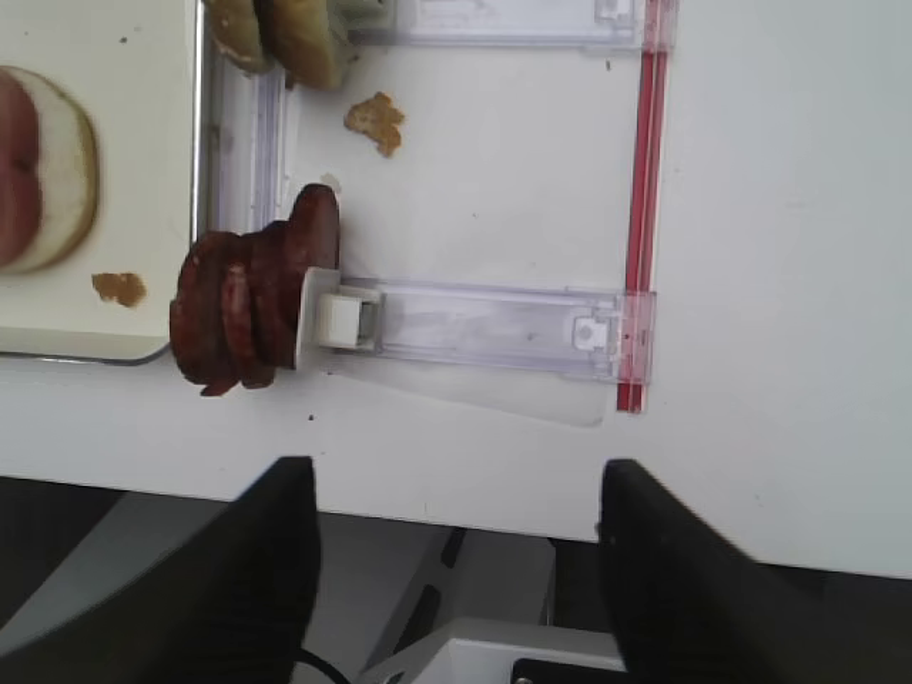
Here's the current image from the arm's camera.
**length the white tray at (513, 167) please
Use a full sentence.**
Lengthwise, the white tray at (513, 167) comes in at around 15.0 centimetres.

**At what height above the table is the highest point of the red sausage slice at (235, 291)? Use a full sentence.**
Measured up from the table, the highest point of the red sausage slice at (235, 291) is at 5.9 centimetres.

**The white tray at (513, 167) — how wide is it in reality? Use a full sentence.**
From the image, the width of the white tray at (513, 167) is estimated at 9.9 centimetres.

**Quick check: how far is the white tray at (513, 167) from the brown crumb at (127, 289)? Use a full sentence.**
Measured point to point, the white tray at (513, 167) and the brown crumb at (127, 289) are 18.1 centimetres apart.

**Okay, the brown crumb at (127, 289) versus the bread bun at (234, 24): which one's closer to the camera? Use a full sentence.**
Looking at the brown crumb at (127, 289) and the bread bun at (234, 24), what sits nearer the lens is the bread bun.

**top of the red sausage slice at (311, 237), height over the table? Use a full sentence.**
Measured up from the table, the highest point of the red sausage slice at (311, 237) is at 5.7 centimetres.

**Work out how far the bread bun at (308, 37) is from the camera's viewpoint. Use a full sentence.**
From where the picture was taken, the bread bun at (308, 37) is about 24.1 centimetres away.

